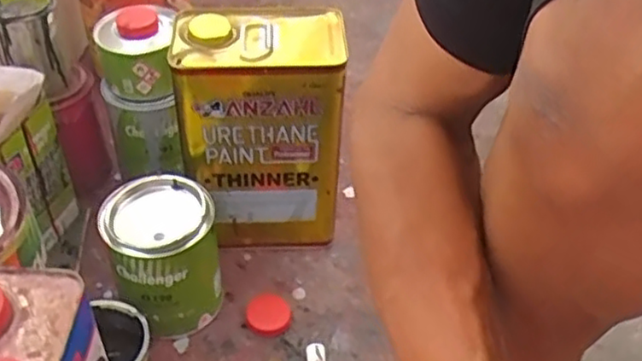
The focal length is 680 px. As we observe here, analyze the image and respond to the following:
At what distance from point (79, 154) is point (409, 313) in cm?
63.9

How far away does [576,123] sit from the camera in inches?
10.42

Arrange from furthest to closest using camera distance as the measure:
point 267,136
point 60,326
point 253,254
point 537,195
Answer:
point 253,254 → point 267,136 → point 60,326 → point 537,195

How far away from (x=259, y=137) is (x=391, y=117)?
31.6 centimetres

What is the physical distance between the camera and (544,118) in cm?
27.7

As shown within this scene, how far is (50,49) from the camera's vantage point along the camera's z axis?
0.757 meters

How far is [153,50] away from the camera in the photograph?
0.749m

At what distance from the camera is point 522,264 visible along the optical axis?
35.5cm

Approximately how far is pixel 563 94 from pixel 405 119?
118 millimetres

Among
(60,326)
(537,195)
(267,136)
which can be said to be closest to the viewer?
(537,195)

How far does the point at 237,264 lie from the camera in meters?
0.775

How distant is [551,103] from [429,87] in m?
0.101

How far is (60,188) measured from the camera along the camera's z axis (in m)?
0.755

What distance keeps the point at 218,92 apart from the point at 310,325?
0.261m

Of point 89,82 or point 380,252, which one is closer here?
point 380,252

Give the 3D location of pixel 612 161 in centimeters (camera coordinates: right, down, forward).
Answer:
(11.0, -0.7, 26.3)

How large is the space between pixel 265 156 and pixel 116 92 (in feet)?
0.668

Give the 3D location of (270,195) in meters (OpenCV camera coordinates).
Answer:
(-0.055, 0.016, 0.733)

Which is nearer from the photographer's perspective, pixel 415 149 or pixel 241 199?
pixel 415 149

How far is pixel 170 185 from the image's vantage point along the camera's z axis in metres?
0.676

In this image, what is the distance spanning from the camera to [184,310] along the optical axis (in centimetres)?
66.6

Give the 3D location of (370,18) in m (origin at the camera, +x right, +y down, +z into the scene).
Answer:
(0.087, -0.289, 1.235)

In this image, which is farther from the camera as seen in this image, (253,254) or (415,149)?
(253,254)
